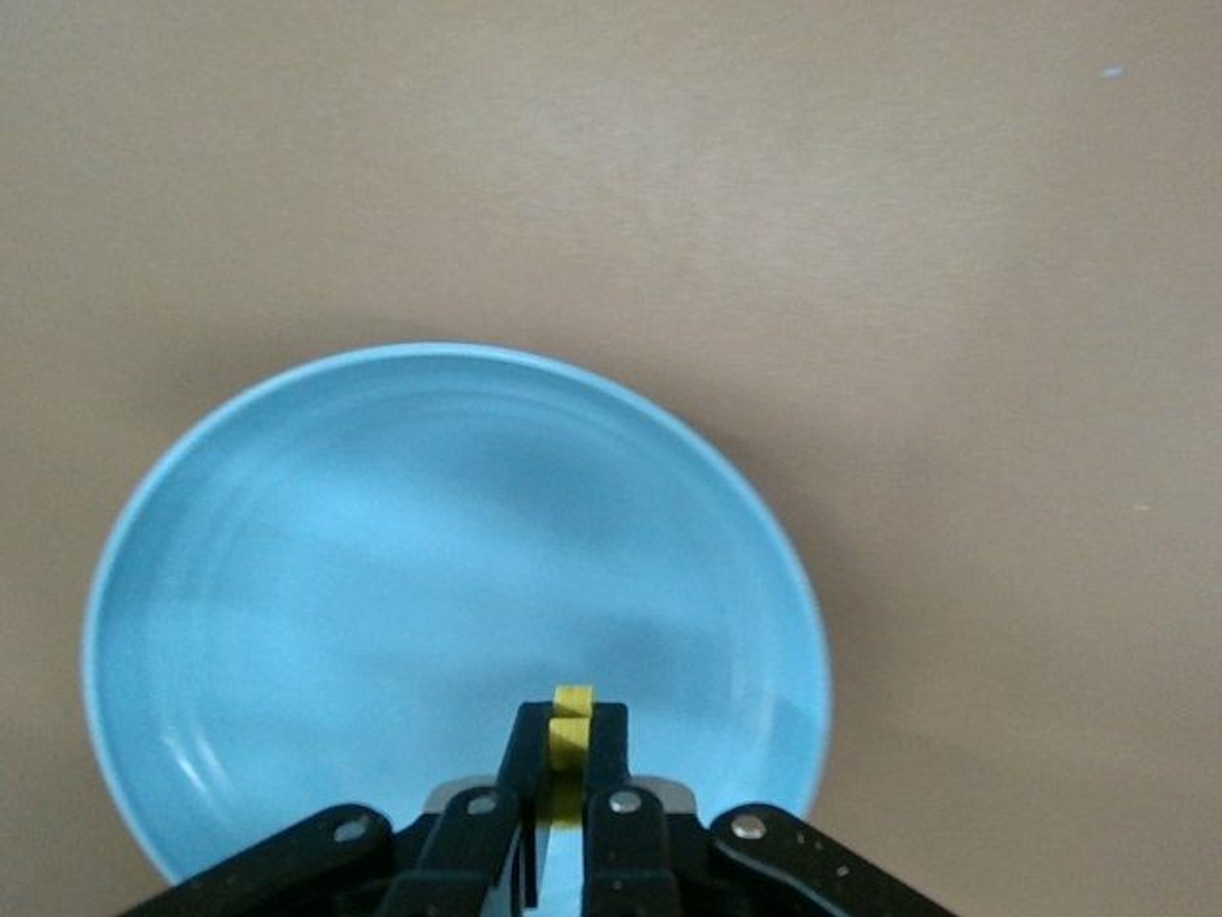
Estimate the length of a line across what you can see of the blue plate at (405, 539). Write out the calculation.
Physical size ≈ 18.7 cm
Edge pixels: (86, 635), (794, 556)
Size in pixels = √((794 - 86)² + (635 - 556)²) = 712 px
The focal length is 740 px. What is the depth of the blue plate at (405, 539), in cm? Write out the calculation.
Distance = focal length × physical size / size in pixels = 740 × 18.7 / 712 = 19.4 cm
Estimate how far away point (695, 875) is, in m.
0.107
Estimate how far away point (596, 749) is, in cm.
13.9
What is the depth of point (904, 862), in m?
0.238
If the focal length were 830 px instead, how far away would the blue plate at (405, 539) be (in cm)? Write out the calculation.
Distance = focal length × physical size / size in pixels = 830 × 18.7 / 712 = 21.8 cm
